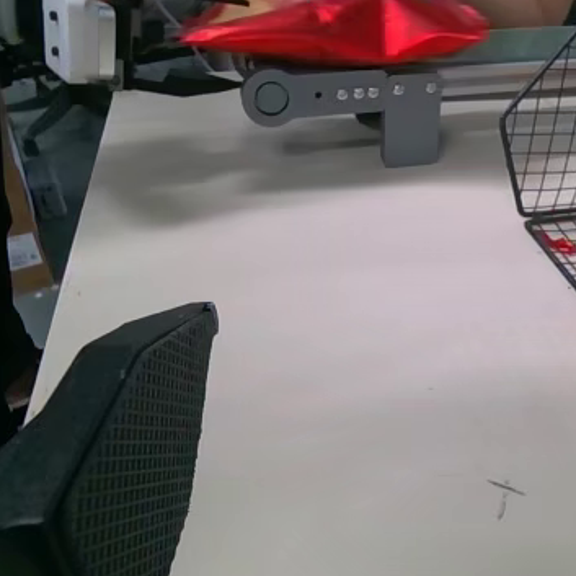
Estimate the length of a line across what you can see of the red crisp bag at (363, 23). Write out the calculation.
Physical size ≈ 19.4 cm
Edge pixels: (211, 8), (483, 36)
Size in the image = √((483 - 211)² + (36 - 8)²) = 273 px
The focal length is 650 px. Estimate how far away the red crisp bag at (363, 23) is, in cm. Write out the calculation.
Distance from the camera = focal length · physical size / size in the image = 650 · 19.4 / 273 = 46.2 cm
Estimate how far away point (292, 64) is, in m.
0.451
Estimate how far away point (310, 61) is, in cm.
44.6
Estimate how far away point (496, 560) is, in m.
0.223
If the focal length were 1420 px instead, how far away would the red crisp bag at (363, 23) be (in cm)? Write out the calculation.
Distance from the camera = focal length · physical size / size in the image = 1420 · 19.4 / 273 = 100.9 cm
